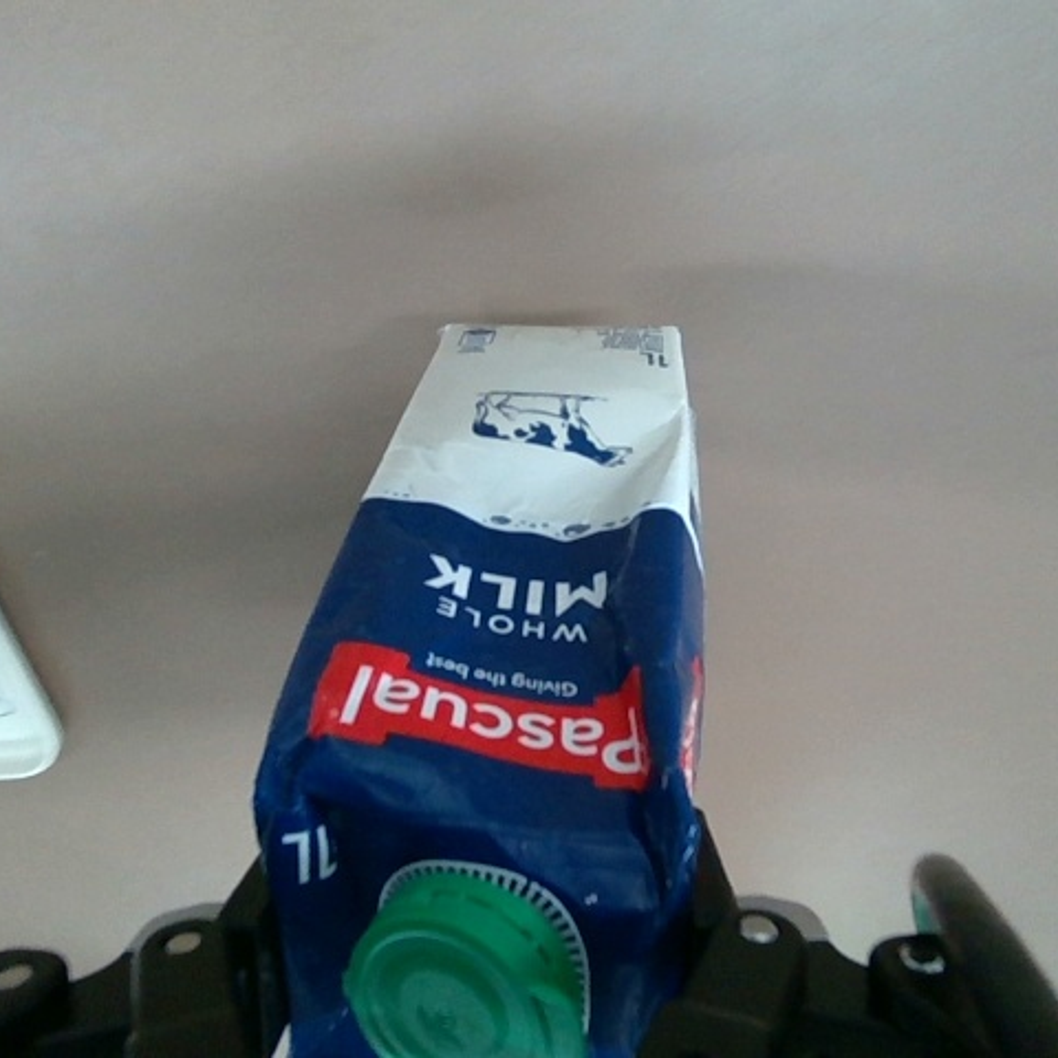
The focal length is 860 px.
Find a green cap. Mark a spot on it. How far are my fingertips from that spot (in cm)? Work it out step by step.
Where the fingertips would meet: pixel (493, 843), depth ≈ 16.4 cm
Green cap: pixel (463, 970), depth ≈ 10.7 cm
Forward = object depth − fingertip depth = 10.7 − 16.4 = -5.7 cm
Right of the fingertips ≈ 0.0 cm
Down from the fingertips ≈ -0.4 cm
Distance = √(forward² + right² + down²) = √((-5.7)² + 0.0² + (-0.4)²) = 5.7 cm
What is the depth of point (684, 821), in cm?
11.7
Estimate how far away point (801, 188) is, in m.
0.317
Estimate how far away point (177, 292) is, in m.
0.360
